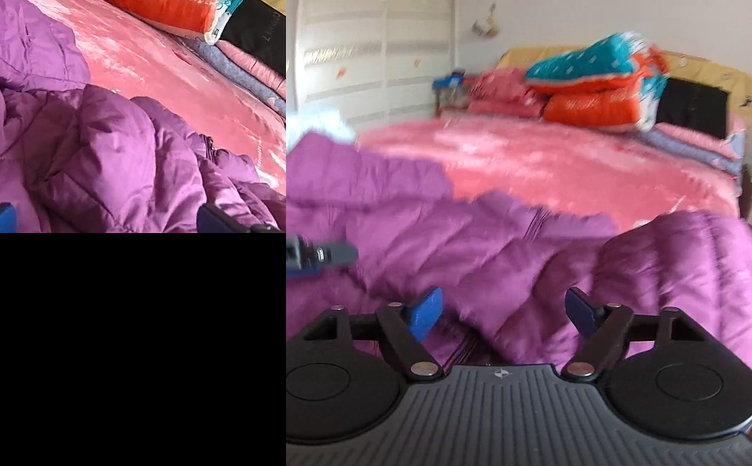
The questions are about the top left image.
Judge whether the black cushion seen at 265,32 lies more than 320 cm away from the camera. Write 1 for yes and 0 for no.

0

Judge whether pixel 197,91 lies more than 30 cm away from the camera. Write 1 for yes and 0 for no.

1

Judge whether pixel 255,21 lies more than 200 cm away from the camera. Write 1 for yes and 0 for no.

0

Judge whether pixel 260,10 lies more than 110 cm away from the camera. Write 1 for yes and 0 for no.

1

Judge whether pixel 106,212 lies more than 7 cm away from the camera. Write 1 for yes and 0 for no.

1

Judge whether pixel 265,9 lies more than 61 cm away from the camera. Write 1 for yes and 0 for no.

1

